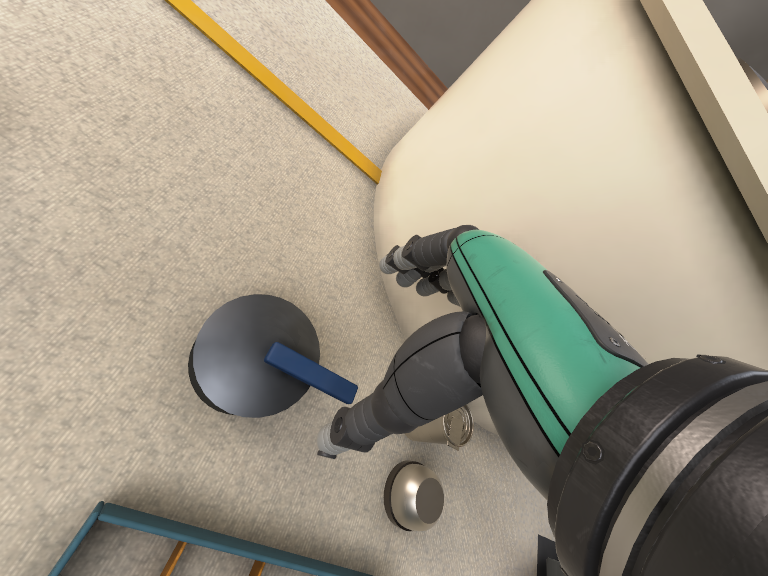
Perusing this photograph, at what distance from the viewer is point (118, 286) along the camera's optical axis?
205 millimetres

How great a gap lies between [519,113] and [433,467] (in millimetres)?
313

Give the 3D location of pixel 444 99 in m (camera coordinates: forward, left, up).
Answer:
(0.322, -0.062, 0.195)

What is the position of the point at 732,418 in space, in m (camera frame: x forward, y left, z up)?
(0.048, -0.054, -0.020)

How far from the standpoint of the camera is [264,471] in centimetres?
22.2

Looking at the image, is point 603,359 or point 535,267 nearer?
point 603,359

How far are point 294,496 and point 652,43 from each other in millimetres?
350

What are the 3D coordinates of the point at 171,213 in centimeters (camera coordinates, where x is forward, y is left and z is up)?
(23.8, 16.2, 5.7)

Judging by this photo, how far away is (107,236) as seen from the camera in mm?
210

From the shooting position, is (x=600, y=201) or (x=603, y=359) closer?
(x=603, y=359)

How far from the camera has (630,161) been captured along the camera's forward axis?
6.63 inches

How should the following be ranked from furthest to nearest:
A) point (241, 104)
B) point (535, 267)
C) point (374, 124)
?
1. point (374, 124)
2. point (241, 104)
3. point (535, 267)

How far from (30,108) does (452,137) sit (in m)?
0.30

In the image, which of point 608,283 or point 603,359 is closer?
point 603,359

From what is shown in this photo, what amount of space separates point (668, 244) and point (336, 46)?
1.477ft

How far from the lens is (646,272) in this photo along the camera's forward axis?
0.574 feet

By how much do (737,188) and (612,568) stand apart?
17.9cm

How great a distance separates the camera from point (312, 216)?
0.31 meters

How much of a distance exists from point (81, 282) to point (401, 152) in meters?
0.30

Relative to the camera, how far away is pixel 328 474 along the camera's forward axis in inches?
9.69

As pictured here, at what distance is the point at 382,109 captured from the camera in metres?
0.44

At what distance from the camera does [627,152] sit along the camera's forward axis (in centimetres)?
16.9

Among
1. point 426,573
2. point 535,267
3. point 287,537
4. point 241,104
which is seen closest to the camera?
point 535,267
